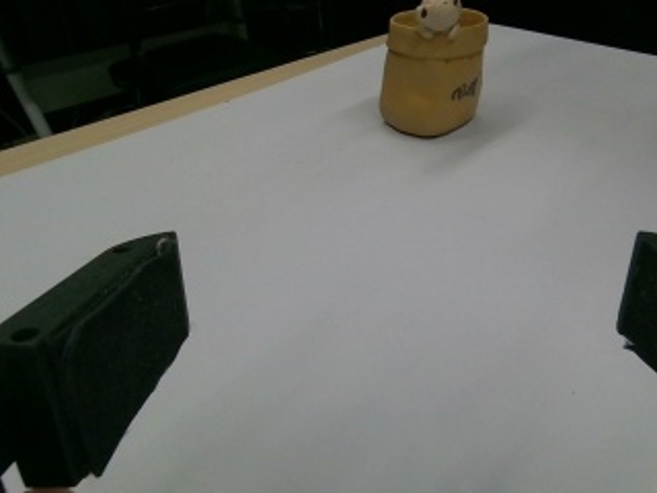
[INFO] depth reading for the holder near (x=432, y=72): 31.3 cm
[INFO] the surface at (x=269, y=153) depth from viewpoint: 34.4 cm
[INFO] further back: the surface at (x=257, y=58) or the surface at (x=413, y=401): The surface at (x=257, y=58)
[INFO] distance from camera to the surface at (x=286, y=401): 18.0 cm
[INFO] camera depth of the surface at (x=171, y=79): 111.3 cm
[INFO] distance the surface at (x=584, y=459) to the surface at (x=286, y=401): 11.3 cm
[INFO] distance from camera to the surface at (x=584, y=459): 15.0 cm
